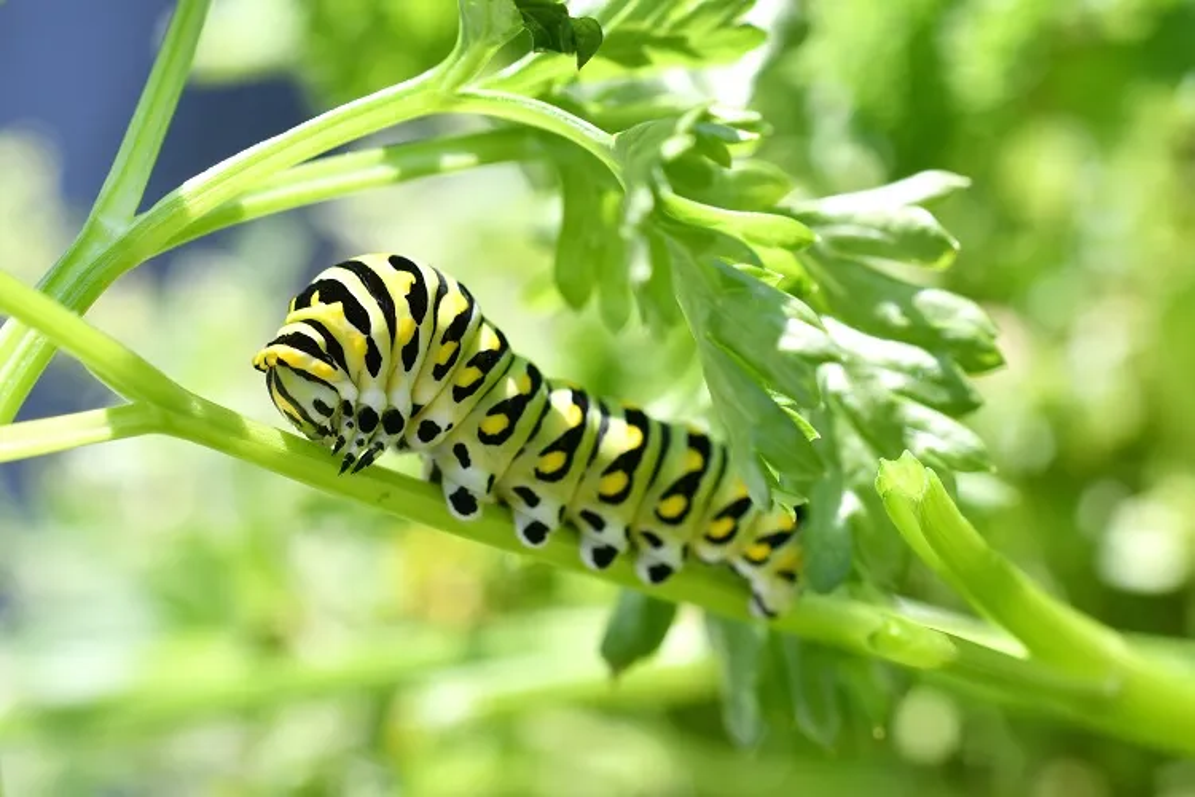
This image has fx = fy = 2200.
<question>From the camera, how far is the green leaf at pixel (756, 365)?</question>
<answer>Around 14.5 cm.</answer>
